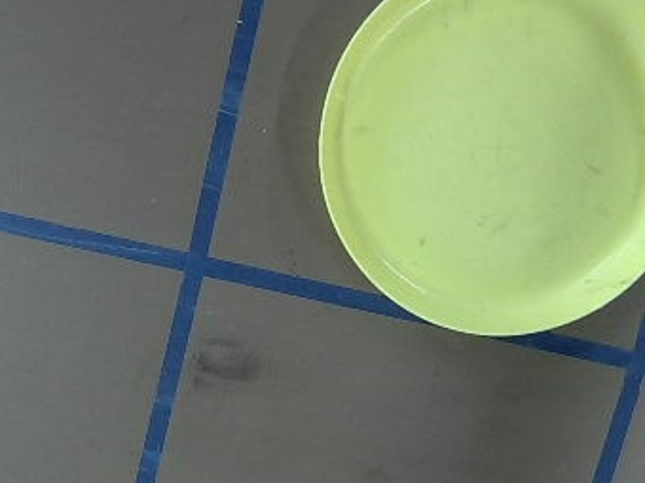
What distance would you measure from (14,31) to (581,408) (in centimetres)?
34.9

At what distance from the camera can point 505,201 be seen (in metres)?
0.457

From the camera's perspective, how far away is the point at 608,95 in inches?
17.99

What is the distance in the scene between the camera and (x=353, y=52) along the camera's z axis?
0.431 m

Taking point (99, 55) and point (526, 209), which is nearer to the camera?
point (99, 55)

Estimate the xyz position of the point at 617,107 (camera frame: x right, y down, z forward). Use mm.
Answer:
(145, -66, 458)

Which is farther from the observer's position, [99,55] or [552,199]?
[552,199]

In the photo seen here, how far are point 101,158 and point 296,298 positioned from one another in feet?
0.399

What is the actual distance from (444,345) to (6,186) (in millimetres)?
238

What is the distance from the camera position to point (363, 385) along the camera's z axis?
0.461 metres

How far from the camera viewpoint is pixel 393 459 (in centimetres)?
46.8

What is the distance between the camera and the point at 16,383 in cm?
43.7

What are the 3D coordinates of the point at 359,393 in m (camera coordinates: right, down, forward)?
(0.019, 0.080, 0.461)

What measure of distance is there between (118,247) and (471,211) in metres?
0.179

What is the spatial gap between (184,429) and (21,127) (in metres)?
0.175

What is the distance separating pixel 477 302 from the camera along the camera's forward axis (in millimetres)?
457

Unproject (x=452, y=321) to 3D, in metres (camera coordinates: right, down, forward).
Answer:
(0.065, 0.040, 0.449)

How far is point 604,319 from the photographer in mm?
474

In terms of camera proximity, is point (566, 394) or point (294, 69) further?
point (566, 394)

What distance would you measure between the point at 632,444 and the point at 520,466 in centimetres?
6.1

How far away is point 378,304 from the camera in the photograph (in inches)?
18.01
